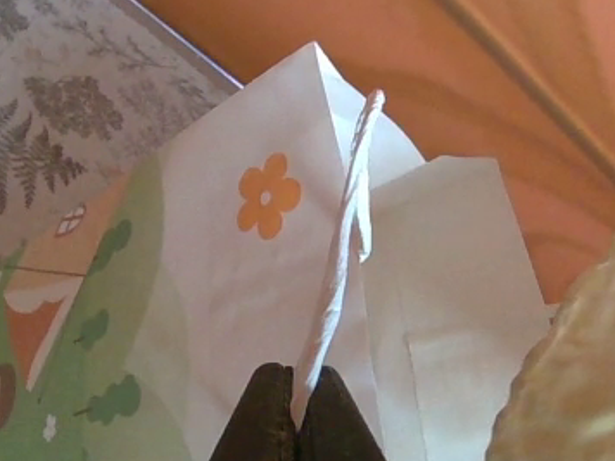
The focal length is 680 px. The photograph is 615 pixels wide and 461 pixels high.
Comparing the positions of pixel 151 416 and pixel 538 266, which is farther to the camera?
pixel 538 266

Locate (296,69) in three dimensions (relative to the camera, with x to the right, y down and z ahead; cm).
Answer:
(-0.3, -4.8, 19.9)

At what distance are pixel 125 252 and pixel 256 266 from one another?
2.84 inches

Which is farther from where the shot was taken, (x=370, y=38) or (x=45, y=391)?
(x=370, y=38)

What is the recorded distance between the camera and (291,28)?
0.58 meters

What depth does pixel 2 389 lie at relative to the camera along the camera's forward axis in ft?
0.89

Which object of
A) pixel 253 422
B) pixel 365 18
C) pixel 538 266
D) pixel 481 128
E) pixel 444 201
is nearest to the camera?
pixel 253 422

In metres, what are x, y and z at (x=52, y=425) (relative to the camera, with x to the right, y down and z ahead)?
(-0.088, 0.067, 0.236)

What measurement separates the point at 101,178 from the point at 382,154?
255 mm

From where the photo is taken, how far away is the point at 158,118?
509 mm

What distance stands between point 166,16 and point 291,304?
0.47 meters

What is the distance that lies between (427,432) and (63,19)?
0.39 m

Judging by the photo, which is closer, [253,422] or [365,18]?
[253,422]

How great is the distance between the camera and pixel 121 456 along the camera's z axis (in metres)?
0.20

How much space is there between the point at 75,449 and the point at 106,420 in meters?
0.02

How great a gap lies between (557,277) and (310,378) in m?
0.79

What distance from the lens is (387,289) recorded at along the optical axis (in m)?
0.28

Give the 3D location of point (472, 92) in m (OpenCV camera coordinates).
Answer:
(0.151, -0.127, 0.614)

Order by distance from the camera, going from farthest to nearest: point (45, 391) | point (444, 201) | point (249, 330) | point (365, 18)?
1. point (365, 18)
2. point (444, 201)
3. point (45, 391)
4. point (249, 330)

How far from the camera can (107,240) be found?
0.830 feet

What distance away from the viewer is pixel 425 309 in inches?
10.60

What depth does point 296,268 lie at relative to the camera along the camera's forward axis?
0.583ft

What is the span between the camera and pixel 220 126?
222 mm
